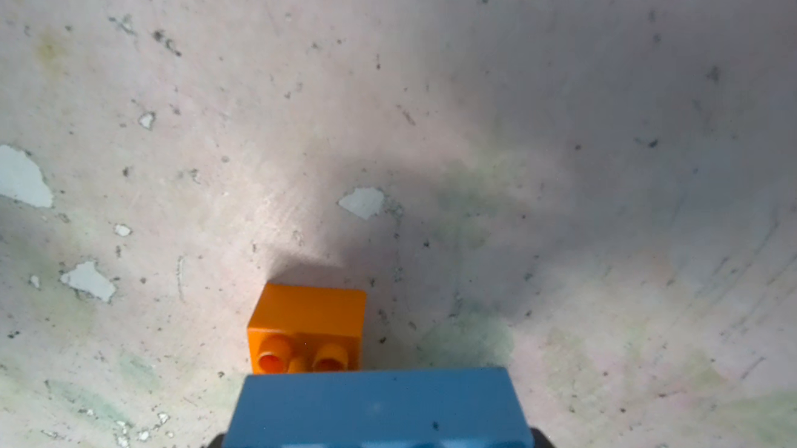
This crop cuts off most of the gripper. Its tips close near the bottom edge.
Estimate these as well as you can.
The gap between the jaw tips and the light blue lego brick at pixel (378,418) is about 1.7 centimeters.
